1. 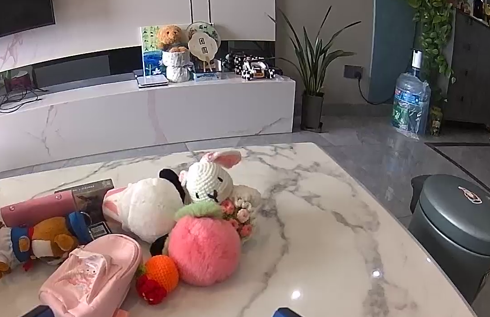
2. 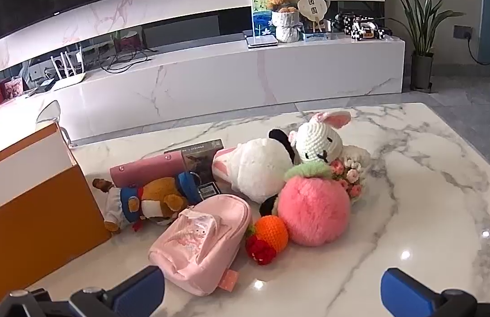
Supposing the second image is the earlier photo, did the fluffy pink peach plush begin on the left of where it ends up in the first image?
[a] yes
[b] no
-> [b]
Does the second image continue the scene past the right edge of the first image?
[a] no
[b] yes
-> [a]
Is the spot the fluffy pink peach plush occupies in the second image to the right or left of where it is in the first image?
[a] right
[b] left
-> [a]
